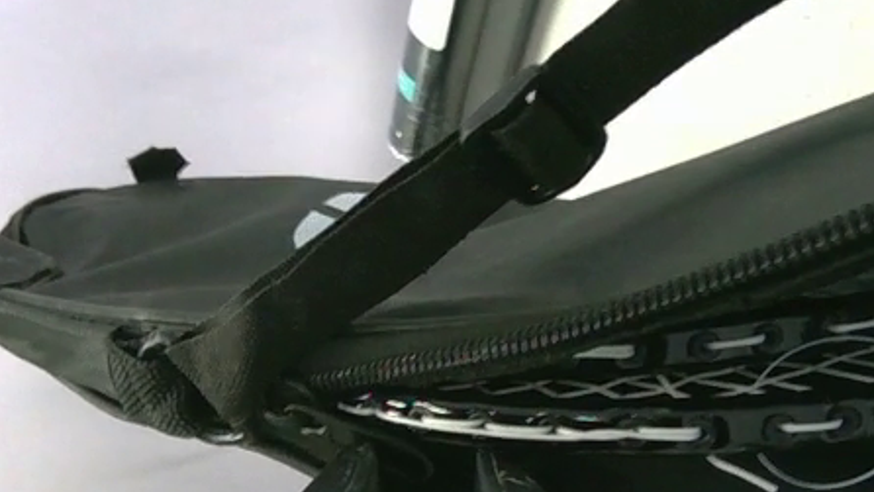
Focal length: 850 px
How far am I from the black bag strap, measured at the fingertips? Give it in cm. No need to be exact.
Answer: around 6 centimeters
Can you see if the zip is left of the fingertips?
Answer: nope
